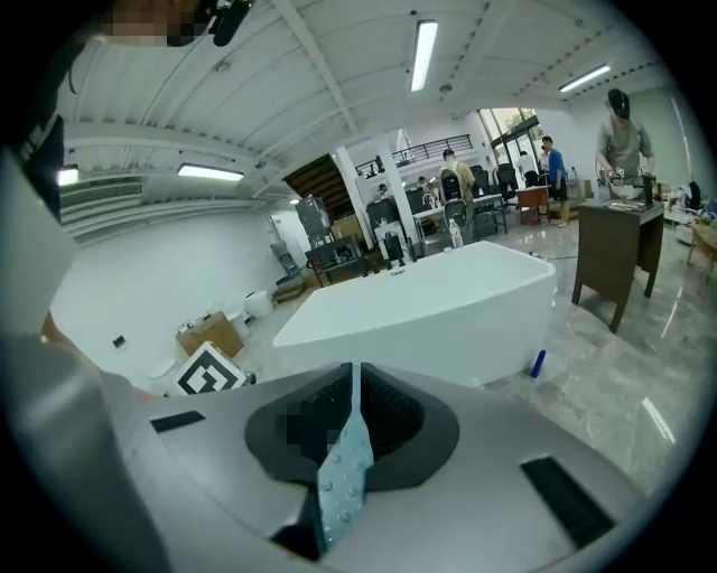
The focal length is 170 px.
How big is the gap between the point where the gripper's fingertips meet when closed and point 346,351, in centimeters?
69.3

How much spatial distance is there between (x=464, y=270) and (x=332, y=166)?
13.356 ft

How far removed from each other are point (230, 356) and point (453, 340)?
2.770 m

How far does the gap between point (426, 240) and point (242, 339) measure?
3823 mm

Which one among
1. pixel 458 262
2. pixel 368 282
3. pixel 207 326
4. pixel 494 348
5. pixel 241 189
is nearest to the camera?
pixel 494 348

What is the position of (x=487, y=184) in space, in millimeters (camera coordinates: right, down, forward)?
(2819, -2174, 2869)

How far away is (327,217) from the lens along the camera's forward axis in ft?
12.897

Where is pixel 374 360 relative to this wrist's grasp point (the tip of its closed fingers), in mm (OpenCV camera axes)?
(79, 308, 634)

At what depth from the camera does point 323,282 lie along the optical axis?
3.906 m

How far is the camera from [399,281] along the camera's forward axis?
113.1 centimetres

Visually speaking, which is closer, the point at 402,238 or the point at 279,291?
the point at 402,238

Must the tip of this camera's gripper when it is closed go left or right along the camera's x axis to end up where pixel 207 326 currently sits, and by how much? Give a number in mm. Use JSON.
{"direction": "left", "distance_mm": 2054}

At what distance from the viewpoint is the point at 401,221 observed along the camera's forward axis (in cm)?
330.4

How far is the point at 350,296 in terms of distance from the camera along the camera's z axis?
128.1 cm

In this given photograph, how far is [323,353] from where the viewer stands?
76.9 centimetres

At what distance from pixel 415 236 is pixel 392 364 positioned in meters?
2.900

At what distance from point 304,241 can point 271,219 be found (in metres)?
1.719

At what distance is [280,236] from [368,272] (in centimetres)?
328.7

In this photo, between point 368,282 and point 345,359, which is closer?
point 345,359

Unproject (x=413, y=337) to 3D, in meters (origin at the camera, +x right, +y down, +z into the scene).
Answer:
(0.226, 0.225, 0.664)

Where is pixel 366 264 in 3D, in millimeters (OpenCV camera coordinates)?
(165, -397, 3627)

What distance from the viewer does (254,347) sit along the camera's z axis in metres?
2.121

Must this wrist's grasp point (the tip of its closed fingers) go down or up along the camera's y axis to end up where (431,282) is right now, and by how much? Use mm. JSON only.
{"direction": "up", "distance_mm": 56}

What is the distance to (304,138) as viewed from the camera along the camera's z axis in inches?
98.88

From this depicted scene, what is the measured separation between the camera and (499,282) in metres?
0.693

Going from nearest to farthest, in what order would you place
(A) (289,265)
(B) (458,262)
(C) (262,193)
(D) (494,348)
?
(D) (494,348) < (B) (458,262) < (C) (262,193) < (A) (289,265)

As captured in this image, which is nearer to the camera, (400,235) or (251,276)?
(400,235)
